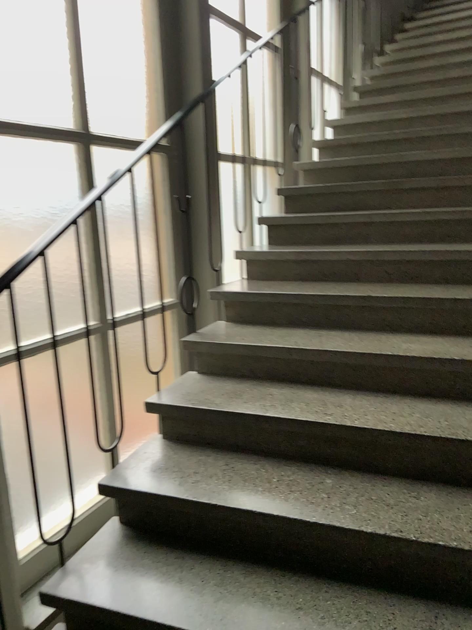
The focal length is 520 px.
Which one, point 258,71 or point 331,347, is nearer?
point 331,347

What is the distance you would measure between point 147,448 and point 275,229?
165 cm

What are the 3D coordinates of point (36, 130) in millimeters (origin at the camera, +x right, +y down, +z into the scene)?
(-774, -694, 2047)

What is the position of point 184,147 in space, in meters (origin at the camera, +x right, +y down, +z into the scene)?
(-0.28, -0.88, 2.87)

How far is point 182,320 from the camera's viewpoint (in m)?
3.02

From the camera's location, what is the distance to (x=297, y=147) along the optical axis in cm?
366

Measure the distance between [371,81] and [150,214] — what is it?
10.0 feet

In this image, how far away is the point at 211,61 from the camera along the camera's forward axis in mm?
3010

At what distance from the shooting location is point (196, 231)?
3.00 m

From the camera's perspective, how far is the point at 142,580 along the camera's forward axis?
146 centimetres

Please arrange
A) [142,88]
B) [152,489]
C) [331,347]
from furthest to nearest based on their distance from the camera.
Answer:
[142,88] > [331,347] > [152,489]

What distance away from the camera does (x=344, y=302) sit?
7.43 ft

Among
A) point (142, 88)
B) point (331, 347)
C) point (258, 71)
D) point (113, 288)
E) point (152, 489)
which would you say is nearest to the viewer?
point (152, 489)

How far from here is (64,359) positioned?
2.35m

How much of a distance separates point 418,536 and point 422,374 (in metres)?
0.67

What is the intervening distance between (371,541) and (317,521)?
0.50ft

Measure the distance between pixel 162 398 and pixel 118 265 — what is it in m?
0.67

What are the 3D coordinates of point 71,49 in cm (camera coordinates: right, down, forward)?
(-69, -109, 220)

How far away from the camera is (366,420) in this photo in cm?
170

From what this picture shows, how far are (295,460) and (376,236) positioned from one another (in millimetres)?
1460

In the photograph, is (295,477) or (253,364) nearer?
(295,477)

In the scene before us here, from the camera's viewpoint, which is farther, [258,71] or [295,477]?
[258,71]

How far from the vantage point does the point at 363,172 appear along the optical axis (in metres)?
3.21
